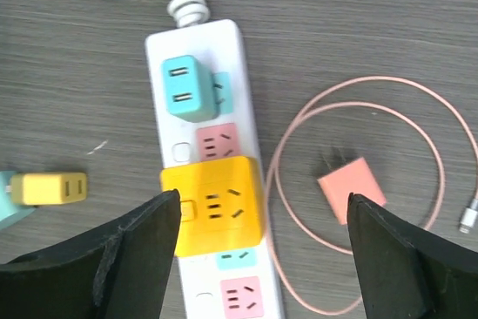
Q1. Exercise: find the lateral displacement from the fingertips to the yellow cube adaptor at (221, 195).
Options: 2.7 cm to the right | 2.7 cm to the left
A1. 2.7 cm to the left

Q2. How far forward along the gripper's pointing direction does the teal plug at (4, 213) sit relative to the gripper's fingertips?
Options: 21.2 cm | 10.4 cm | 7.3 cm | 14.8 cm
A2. 7.3 cm

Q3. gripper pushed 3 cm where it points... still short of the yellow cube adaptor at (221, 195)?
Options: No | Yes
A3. Yes

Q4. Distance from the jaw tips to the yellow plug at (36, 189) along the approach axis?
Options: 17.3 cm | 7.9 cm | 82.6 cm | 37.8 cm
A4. 7.9 cm

